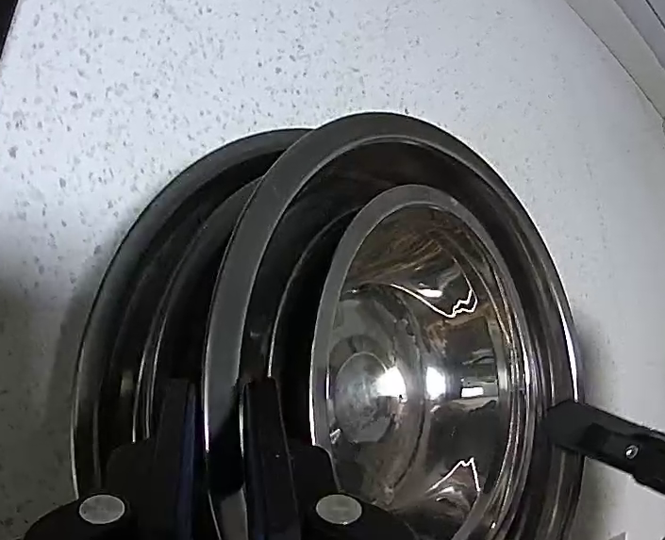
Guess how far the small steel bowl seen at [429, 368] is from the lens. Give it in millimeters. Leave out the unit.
216
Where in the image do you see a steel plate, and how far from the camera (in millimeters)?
[285, 216], 141 millimetres
